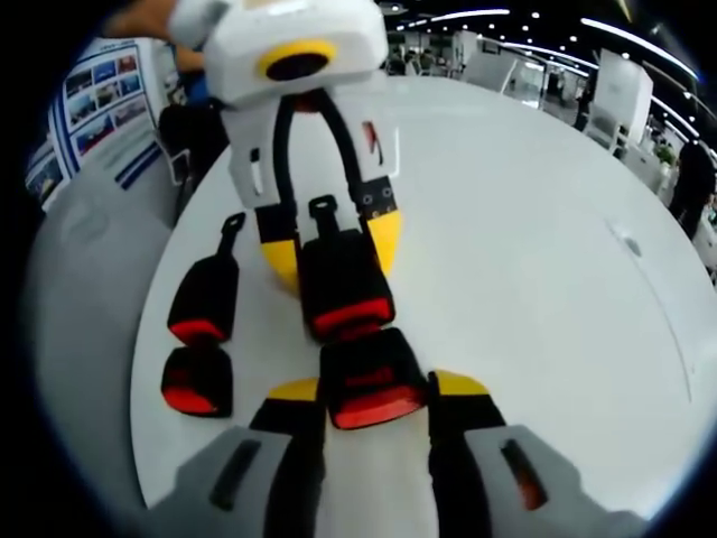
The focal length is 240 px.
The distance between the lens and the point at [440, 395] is 8.3 cm.
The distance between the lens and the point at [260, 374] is 13.1 cm.
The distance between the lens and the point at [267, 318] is 15.7 cm.
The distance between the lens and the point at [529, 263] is 16.8 cm.
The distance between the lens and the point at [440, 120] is 40.7 cm.
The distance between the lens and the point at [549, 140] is 37.9 cm.
